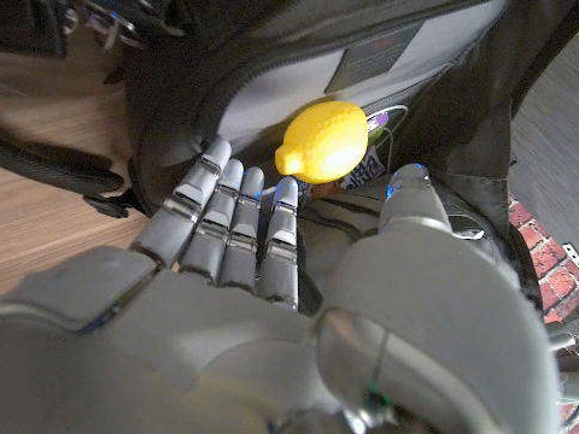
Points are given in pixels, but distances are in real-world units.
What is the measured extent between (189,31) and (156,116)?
0.038m

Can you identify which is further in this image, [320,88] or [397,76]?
[397,76]

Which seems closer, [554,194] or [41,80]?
[41,80]

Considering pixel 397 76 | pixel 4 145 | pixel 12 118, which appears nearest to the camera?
pixel 4 145

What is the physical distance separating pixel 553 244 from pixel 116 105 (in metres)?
1.168

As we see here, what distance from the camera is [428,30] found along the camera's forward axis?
19.7 cm

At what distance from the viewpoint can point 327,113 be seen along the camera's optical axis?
0.658ft

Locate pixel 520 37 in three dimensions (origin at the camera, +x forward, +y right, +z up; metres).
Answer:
(0.240, 0.183, 0.132)

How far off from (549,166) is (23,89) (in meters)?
2.062

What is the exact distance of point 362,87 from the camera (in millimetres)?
227

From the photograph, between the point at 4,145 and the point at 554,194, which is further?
the point at 554,194

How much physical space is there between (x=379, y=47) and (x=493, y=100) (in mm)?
155

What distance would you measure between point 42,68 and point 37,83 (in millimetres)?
12

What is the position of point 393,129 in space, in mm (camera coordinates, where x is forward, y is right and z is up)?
(370, 133, 105)

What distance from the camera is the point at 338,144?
201 millimetres

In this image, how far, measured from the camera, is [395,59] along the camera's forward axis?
0.688ft

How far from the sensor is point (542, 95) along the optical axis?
1.554m

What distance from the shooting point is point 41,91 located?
16.6cm

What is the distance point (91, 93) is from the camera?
18.5 cm

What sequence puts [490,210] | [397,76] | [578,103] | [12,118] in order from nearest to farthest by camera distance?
[12,118] < [397,76] < [490,210] < [578,103]

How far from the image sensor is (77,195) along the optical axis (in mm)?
254

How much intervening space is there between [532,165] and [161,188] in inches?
79.45

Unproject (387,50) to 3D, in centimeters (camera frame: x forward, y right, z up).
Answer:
(19.0, 6.4, 10.2)
